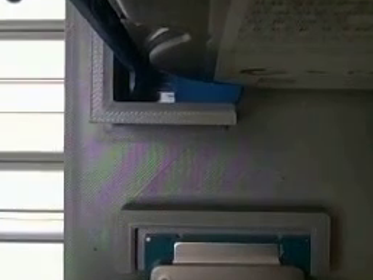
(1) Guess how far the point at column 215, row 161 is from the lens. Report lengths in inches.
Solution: 6.5
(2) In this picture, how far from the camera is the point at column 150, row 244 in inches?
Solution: 6.2
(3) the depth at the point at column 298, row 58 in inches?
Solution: 4.1
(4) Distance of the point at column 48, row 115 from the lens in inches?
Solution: 6.9
